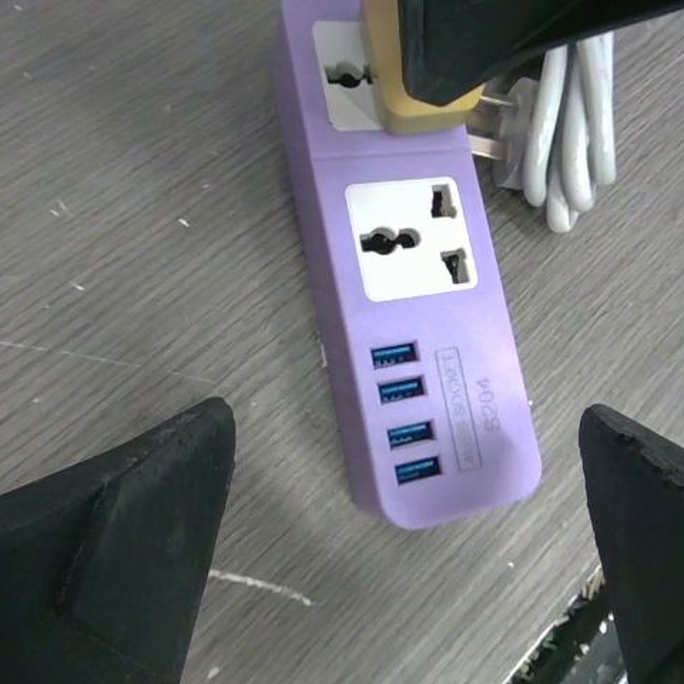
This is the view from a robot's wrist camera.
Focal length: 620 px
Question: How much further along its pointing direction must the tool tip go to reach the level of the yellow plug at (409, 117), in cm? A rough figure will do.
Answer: 7 cm

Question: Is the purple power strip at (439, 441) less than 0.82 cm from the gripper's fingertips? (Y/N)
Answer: N

